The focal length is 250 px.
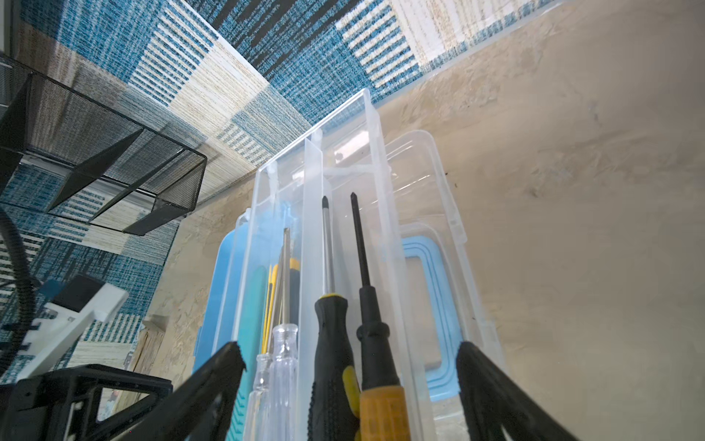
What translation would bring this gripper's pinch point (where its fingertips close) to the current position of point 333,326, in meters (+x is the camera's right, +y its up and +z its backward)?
(-0.006, -0.001, -0.031)

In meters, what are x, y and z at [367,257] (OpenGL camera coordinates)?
(0.011, -0.021, -0.142)

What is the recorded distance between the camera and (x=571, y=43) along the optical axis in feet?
0.748

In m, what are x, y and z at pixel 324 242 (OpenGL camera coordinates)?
(-0.016, -0.016, -0.165)

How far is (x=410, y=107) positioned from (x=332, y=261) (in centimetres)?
25.4

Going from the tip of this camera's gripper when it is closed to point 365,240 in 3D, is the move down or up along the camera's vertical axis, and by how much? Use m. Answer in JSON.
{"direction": "up", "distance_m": 0.037}

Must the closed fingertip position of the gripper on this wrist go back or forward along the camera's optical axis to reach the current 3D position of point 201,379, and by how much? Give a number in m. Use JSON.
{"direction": "back", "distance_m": 0.021}

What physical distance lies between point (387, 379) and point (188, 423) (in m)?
0.069

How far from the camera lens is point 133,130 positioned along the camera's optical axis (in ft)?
1.656

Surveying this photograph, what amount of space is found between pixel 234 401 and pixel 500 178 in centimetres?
24.2

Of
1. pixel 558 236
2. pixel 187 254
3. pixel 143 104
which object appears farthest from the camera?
pixel 187 254

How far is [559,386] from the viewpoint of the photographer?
154mm

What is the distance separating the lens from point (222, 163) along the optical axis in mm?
598

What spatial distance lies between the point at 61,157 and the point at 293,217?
2.684 feet

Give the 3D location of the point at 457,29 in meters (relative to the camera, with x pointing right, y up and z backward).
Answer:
(0.139, 0.224, -0.315)

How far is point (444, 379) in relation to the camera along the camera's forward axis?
0.193 meters

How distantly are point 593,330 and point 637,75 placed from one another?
0.600 ft

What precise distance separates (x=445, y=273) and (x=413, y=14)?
294 mm

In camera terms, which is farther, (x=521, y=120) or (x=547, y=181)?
(x=521, y=120)

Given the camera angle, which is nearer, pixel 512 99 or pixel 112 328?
pixel 512 99

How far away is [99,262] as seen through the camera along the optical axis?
679 mm

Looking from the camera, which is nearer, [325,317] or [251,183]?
[325,317]

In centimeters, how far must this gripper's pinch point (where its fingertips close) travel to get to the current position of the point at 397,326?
2.6

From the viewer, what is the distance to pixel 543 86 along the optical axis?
9.04 inches

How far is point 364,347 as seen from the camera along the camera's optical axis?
4.44 inches

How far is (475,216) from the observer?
0.225 metres

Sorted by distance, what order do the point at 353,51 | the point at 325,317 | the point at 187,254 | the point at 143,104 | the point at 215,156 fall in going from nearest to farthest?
the point at 325,317 → the point at 353,51 → the point at 143,104 → the point at 215,156 → the point at 187,254
